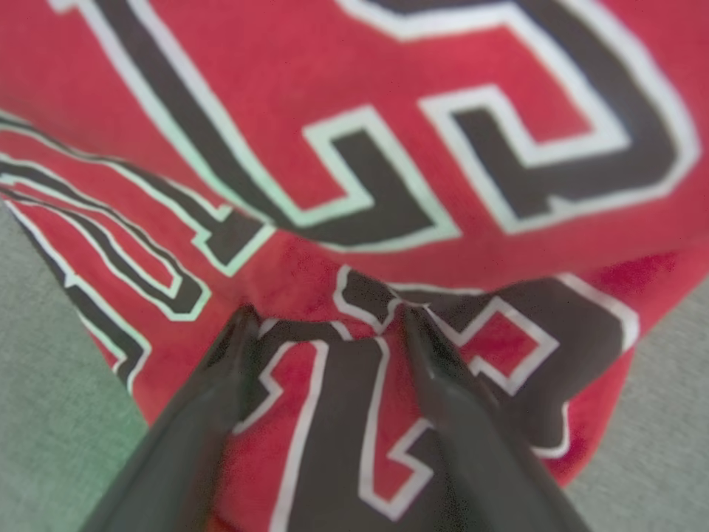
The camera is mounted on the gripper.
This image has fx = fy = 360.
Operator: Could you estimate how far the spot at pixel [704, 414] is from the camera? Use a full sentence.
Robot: The distance from the camera to the spot at pixel [704, 414] is 14 cm.
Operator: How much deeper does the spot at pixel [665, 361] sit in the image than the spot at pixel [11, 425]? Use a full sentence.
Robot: The depth of the spot at pixel [665, 361] exceeds that of the spot at pixel [11, 425] by 2 cm.
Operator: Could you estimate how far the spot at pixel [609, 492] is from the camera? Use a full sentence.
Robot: The spot at pixel [609, 492] is at a depth of 13 cm.
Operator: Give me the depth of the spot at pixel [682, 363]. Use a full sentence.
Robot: Relative to the camera, the spot at pixel [682, 363] sits at a depth of 14 cm.
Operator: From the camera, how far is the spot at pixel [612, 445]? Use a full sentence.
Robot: The camera's distance to the spot at pixel [612, 445] comes out to 13 cm.
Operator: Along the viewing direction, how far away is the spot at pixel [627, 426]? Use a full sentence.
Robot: The camera sees the spot at pixel [627, 426] at a depth of 13 cm.
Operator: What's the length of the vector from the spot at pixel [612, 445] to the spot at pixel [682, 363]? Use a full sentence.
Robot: The spot at pixel [682, 363] lies at a distance from the spot at pixel [612, 445] of about 4 cm.
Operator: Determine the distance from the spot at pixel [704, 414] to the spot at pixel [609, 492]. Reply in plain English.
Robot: Straight-line distance, the spot at pixel [704, 414] to the spot at pixel [609, 492]: 5 cm.
